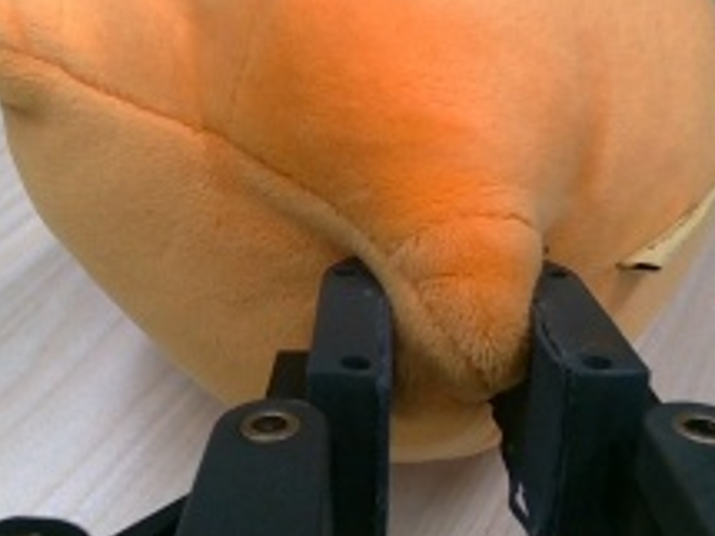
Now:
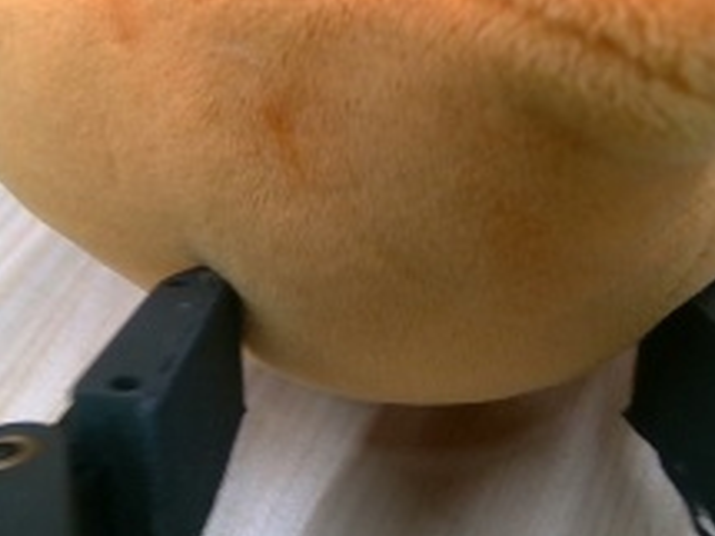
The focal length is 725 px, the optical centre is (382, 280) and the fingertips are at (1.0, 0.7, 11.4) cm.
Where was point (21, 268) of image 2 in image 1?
out of view
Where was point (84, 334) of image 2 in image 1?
[46, 330]
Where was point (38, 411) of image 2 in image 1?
out of view
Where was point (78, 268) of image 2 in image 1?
[48, 274]
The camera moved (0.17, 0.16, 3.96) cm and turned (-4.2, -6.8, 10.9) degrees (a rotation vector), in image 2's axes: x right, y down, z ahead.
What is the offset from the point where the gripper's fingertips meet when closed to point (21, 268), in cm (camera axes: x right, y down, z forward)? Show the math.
Match in image 1: out of view, so can't triangulate
Depth by eye ≈ 16.3 cm
Right of the camera = (x − centre x) × depth / focal length = (21 − 382) × 16.3 / 725 = -8.1 cm
Down from the camera = (y − centre y) × depth / focal length = (268 − 280) × 16.3 / 725 = -0.3 cm
From the fingertips = (right, down, depth) − fingertips = (-8.1, -0.3, 16.3) − (1.0, 0.7, 11.4) = (-9.1, -1.0, 4.9) cm
Is that point where the fingertips would close? no
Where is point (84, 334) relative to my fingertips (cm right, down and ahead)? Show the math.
Match in image 1: (46, 330)
Lens distortion: small
Corrected for the turn = (46, 330) rotated by (4.2, 6.8, -10.9) degrees = (156, 328)
Parallax in x = 156 − 84 = 72 px
Pixels from centre = 156 − 382 = -226 px
Depth = (focal length × move right − pixels from centre × move ahead) / parallax = (725 × 0.17 − (-226) × 3.96) / 72 = (123.25 − (-894.96)) / 72 = 1018.21 / 72 = 14.1 cm
Right of the camera = (x − centre x) × depth / focal length = (84 − 382) × 14.1 / 725 = -5.8 cm
Down from the camera = (y − centre y) × depth / focal length = (334 − 280) × 14.1 / 725 = 1.1 cm
From the fingertips = (right, down, depth) − fingertips = (-5.8, 1.1, 14.1) − (1.0, 0.7, 11.4) = (-6.8, 0.4, 2.7) cm
Is that point where the fingertips would close? no
